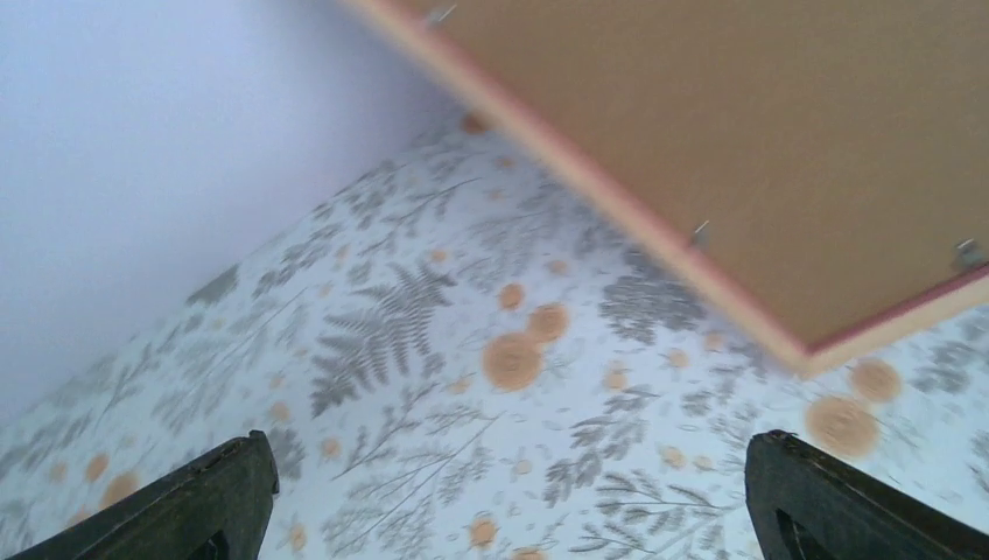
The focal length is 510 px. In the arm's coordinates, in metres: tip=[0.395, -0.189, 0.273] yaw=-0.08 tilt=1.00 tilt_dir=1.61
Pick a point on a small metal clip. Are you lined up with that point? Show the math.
Small metal clip: pixel (966, 261)
Going straight down, the gripper lands at: (590, 548)
Gap right in the image ≈ 0.219 m
Gap up in the image ≈ 0.128 m
Image right, in the arm's axes = (cos(yaw), sin(yaw)) = (cos(-0.08), sin(-0.08)) = (0.997, -0.080)
Image up, in the arm's axes = (-sin(yaw), cos(yaw)) = (0.080, 0.997)
Move = gap right * image right + gap up * image up = 0.219 * (0.997, -0.080) + 0.128 * (0.080, 0.997) = (0.229, 0.110) m
Goal = tip + move = (0.395, -0.189) + (0.229, 0.110) = (0.624, -0.079) m
Distance to move = sqrt(0.229^2 + 0.110^2) = 0.254 m
Lined up (within 0.02 m)? 0.254 >= 0.02, so no
